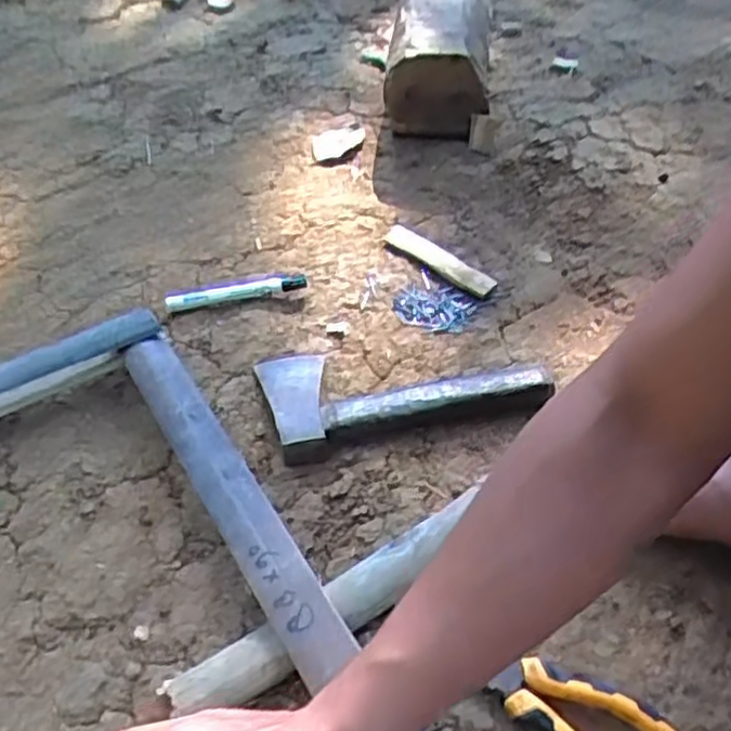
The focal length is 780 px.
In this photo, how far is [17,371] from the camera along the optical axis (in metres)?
0.685

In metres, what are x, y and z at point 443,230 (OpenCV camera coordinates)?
(0.091, -0.157, 0.904)

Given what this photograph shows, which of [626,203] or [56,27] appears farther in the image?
[56,27]

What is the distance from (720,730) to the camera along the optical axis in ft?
1.732

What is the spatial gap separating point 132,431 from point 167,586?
0.158 m

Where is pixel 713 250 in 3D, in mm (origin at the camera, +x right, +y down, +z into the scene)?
(163, -54, 361)

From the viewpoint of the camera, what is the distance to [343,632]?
548 millimetres

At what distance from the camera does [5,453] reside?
0.692 metres

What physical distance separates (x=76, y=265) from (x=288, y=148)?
0.316 m

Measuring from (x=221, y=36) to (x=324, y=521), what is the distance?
91.9 cm

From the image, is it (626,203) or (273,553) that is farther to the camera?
(626,203)

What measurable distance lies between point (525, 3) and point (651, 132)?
45.7cm

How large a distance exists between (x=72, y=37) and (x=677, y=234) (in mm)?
996

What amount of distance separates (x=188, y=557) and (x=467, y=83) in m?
0.654

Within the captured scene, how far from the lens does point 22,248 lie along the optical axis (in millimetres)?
886

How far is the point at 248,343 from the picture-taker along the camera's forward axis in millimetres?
769

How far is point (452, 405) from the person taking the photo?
0.696 meters

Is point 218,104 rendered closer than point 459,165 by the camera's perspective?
No

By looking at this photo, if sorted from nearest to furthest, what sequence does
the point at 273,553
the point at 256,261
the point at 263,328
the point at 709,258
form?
the point at 709,258, the point at 273,553, the point at 263,328, the point at 256,261

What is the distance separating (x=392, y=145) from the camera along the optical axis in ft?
3.341

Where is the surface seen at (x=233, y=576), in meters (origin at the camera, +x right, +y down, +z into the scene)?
(-0.101, 0.162, 0.608)

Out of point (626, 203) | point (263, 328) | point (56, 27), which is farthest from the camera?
point (56, 27)

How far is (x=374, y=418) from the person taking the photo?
2.249ft
